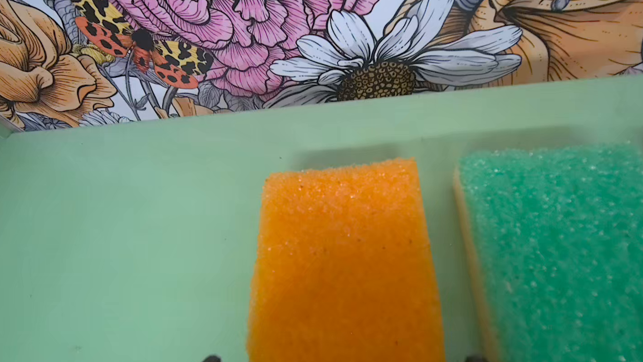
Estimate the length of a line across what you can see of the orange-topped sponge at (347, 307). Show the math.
True size ≈ 6.6 cm
Opposite edges: (250, 307), (439, 307)
Size in the image = 439 - 250 = 189 px
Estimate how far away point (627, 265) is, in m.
0.099
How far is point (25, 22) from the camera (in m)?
0.366
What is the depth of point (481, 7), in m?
0.311
